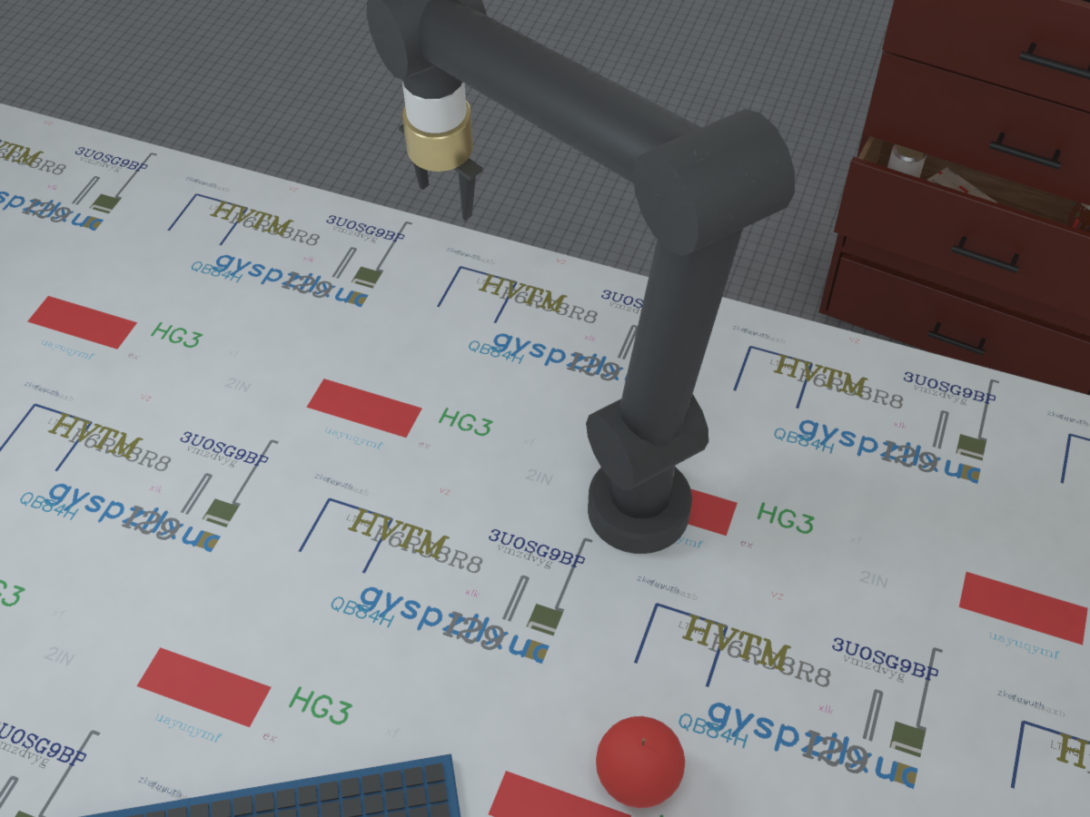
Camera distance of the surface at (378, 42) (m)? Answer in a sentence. From where the picture was taken, the surface at (378, 42) is about 1.296 m away.
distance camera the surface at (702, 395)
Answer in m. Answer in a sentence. The camera sees the surface at (702, 395) at a depth of 1.505 m.
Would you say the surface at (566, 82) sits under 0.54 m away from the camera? no
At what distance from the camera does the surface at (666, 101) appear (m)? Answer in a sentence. The picture puts the surface at (666, 101) at a depth of 2.955 m.
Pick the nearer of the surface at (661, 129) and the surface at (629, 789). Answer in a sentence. From the camera's viewpoint, the closer of the surface at (661, 129) and the surface at (629, 789) is the surface at (661, 129).
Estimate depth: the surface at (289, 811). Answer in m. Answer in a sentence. The camera sees the surface at (289, 811) at a depth of 1.192 m.
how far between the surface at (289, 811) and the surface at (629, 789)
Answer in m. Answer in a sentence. Measured in 3D, the distance from the surface at (289, 811) to the surface at (629, 789) is 0.301 m.
